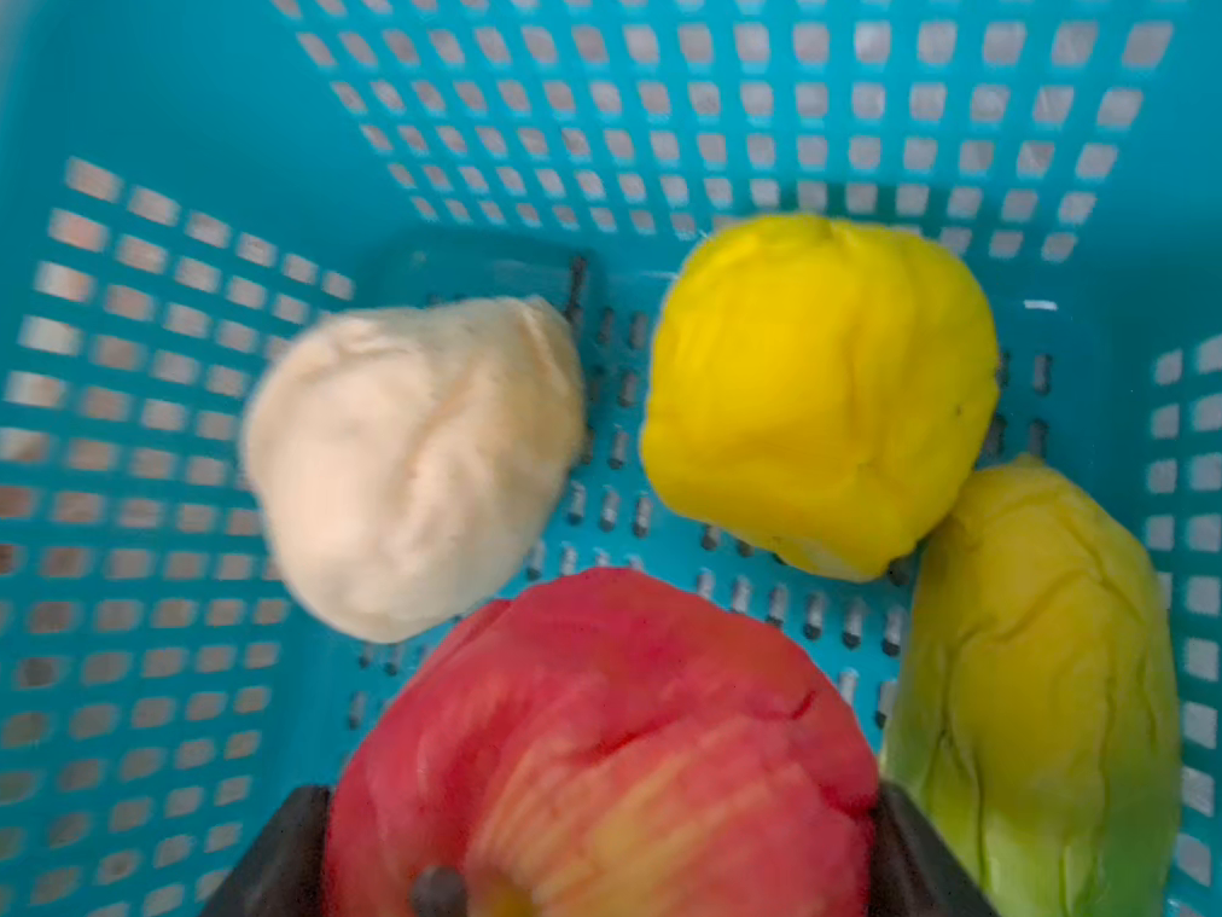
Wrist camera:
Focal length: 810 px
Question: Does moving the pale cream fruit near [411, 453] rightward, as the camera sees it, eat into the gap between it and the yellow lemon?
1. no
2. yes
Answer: 2. yes

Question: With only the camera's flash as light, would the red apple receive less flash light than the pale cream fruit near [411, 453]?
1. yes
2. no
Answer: 2. no

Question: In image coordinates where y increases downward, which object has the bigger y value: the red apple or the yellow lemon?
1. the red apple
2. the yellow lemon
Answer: 1. the red apple

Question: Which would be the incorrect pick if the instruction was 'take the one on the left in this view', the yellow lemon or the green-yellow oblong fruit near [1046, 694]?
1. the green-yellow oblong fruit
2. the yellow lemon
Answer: 1. the green-yellow oblong fruit

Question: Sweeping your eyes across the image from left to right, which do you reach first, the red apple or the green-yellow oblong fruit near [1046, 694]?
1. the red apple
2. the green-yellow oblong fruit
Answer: 1. the red apple

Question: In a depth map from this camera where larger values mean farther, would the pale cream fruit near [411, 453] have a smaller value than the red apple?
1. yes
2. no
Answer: 2. no

